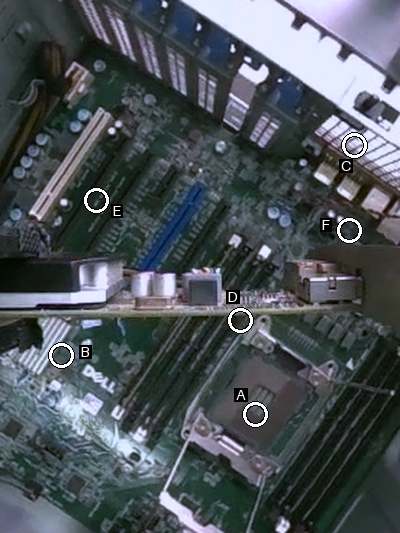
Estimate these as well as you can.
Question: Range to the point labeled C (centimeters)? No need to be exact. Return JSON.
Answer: {"answer_cm": 33}

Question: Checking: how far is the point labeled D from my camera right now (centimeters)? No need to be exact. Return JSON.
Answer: {"answer_cm": 39}

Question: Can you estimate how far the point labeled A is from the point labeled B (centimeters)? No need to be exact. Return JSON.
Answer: {"answer_cm": 14}

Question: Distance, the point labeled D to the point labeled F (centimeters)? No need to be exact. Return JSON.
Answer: {"answer_cm": 10}

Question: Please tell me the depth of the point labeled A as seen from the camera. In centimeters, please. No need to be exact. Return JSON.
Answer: {"answer_cm": 40}

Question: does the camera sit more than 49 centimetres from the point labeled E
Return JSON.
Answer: {"answer": false}

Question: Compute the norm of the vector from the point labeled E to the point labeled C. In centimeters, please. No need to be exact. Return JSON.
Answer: {"answer_cm": 17}

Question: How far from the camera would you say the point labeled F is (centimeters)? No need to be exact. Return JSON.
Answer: {"answer_cm": 39}

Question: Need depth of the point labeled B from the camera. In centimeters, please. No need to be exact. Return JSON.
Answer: {"answer_cm": 39}

